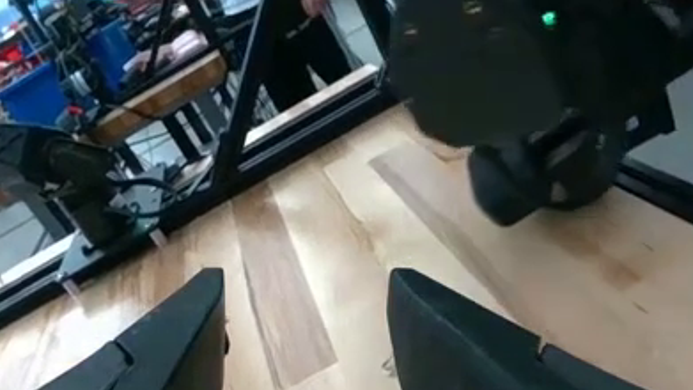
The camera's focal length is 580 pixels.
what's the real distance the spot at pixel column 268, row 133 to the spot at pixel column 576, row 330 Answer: about 43.3 cm
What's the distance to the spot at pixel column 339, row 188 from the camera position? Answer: about 50.9 cm
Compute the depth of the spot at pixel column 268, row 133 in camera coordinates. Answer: about 64.2 cm
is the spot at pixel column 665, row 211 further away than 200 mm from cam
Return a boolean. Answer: true
